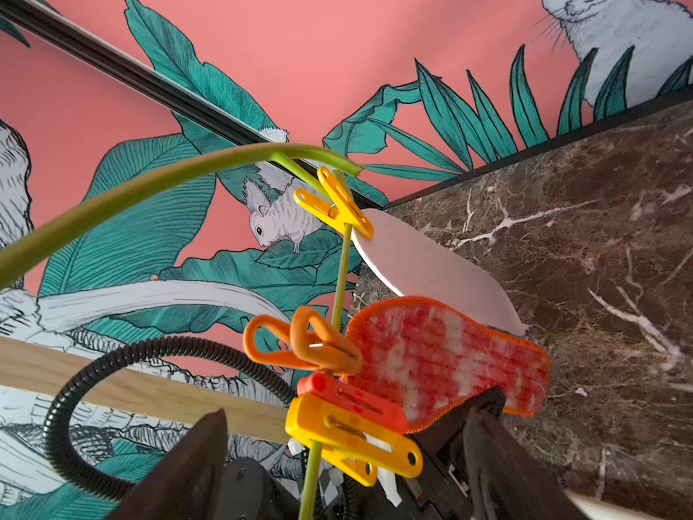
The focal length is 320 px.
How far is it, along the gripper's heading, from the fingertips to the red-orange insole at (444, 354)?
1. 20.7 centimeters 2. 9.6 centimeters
2.
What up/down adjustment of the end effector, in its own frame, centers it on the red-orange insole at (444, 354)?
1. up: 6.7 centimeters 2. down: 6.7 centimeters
2.
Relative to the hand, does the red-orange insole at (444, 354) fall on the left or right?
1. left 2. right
2.
